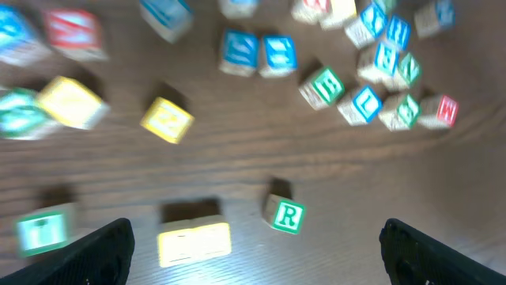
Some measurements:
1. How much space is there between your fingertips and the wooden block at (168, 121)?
6.3 in.
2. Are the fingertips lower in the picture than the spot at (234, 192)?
Yes.
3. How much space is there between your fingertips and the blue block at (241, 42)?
7.9 in.
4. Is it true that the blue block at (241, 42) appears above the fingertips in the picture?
Yes.
